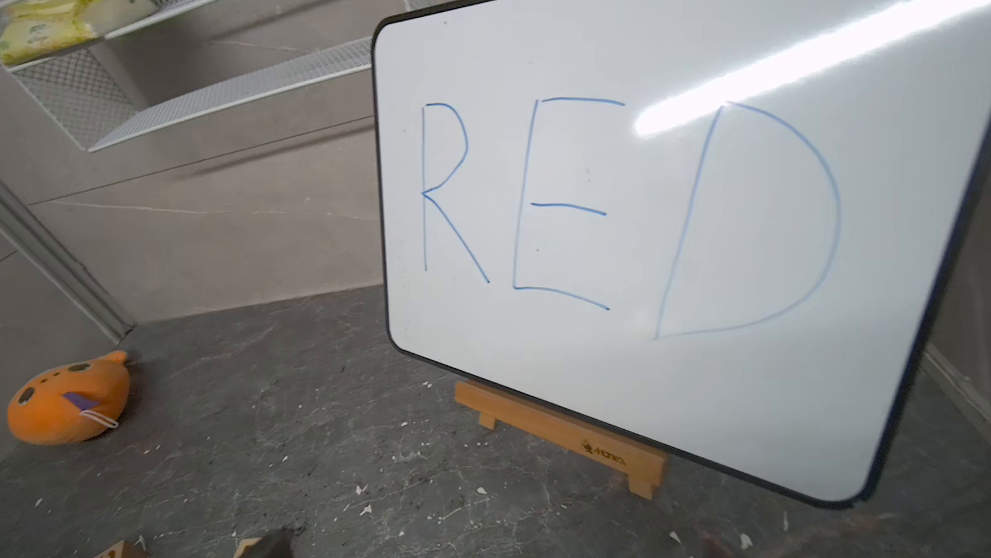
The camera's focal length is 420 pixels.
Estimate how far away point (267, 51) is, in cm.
52.0
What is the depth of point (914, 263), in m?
0.202
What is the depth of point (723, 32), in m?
0.225
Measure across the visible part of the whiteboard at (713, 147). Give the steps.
Real size ≈ 41.1 cm
Edges: (377, 31), (952, 230)
Size in pixels = √((952 - 377)² + (230 - 31)²) = 608 px
